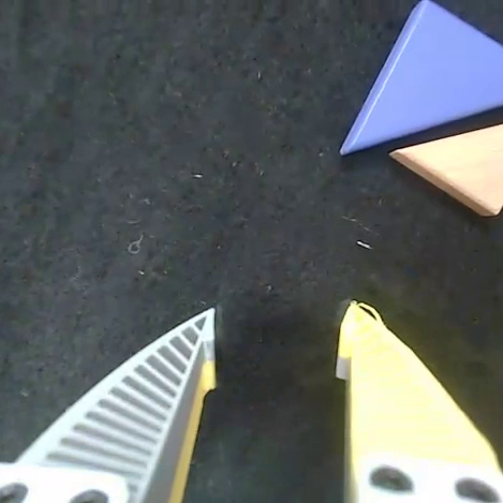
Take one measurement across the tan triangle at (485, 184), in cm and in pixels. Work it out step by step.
Real size ≈ 2.5 cm
Edge pixels: (472, 130), (493, 216)
Size in pixels = sqrt((493 - 472)^2 + (216 - 130)^2) = 89 px
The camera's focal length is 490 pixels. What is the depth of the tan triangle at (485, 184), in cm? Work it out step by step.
Distance from the camera = focal length * real size / size in pixels = 490 * 2.5 / 89 = 13.8 cm
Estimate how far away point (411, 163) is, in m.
0.141
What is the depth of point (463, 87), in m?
0.138
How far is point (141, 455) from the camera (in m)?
0.081
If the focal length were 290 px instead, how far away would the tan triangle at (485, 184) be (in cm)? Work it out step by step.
Distance from the camera = focal length * real size / size in pixels = 290 * 2.5 / 89 = 8.1 cm
